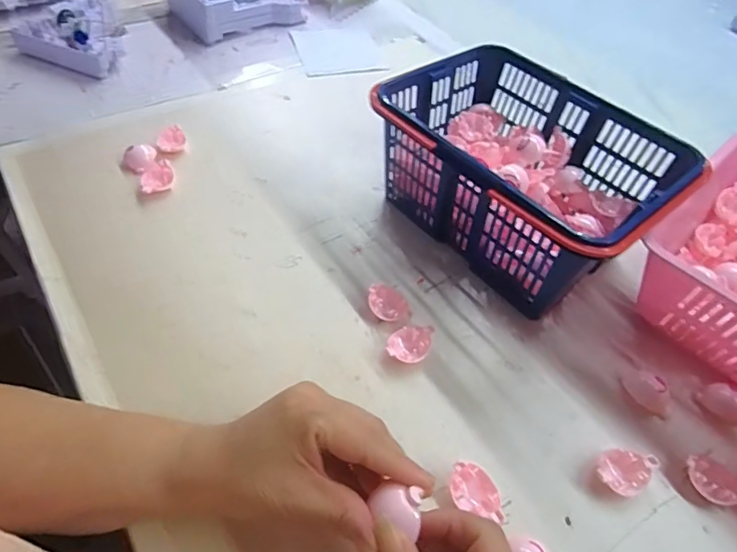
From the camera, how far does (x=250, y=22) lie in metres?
0.660

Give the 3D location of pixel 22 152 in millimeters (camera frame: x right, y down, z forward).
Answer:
(-353, -126, 482)

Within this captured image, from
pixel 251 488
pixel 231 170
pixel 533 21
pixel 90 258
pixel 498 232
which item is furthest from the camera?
pixel 533 21

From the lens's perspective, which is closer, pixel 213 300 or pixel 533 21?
pixel 213 300

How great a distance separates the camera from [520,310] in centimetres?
40.1

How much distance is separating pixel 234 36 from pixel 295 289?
0.445 meters

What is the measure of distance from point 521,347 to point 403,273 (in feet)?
0.382

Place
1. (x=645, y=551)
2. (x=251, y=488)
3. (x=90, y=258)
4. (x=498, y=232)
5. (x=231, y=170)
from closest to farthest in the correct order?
(x=251, y=488)
(x=645, y=551)
(x=498, y=232)
(x=90, y=258)
(x=231, y=170)

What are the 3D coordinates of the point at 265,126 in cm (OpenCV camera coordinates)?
(-11.6, -16.8, 53.0)

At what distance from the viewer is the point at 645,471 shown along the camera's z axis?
0.307 metres

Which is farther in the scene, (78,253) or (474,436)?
(78,253)

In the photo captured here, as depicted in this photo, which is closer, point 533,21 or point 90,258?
point 90,258

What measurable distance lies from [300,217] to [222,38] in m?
0.355

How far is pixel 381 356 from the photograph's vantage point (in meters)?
0.363

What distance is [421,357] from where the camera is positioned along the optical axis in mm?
354

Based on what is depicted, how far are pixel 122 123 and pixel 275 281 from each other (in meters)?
0.284

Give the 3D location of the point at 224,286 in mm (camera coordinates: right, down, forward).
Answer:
(-121, 8, 396)

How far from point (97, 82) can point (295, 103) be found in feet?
0.784

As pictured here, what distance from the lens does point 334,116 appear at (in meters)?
0.553

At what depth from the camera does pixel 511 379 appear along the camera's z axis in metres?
0.362

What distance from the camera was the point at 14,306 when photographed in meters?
1.126

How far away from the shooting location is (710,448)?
0.332 m

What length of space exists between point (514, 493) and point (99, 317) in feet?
1.081
